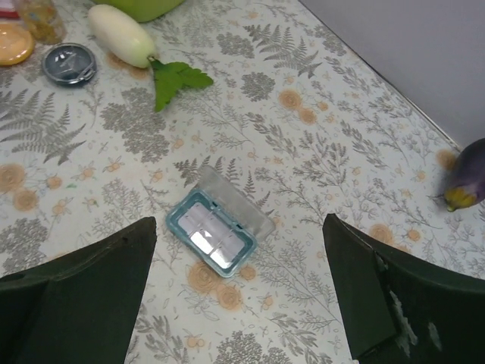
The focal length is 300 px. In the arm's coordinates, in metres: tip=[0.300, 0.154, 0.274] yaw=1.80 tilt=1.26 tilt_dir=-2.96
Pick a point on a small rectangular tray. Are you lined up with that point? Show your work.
Small rectangular tray: at (210, 234)
Where the gripper would land if it went straight down: (210, 274)
Error right in the image: about -0.002 m
Error up in the image: about 0.052 m
Image right, in the arm's axes = (cos(yaw), sin(yaw)) = (cos(1.80), sin(1.80)) = (-0.227, 0.974)
Image up, in the arm's axes = (-sin(yaw), cos(yaw)) = (-0.974, -0.227)
Move = error right * image right + error up * image up = -0.002 * (-0.227, 0.974) + 0.052 * (-0.974, -0.227) = (-0.050, -0.014) m
Target = tip + move = (0.300, 0.154) + (-0.050, -0.014) = (0.250, 0.140) m
Distance to move = sqrt((-0.050)^2 + (-0.014)^2) = 0.052 m
Lined up (within 0.02 m)? 0.052 >= 0.02, so no
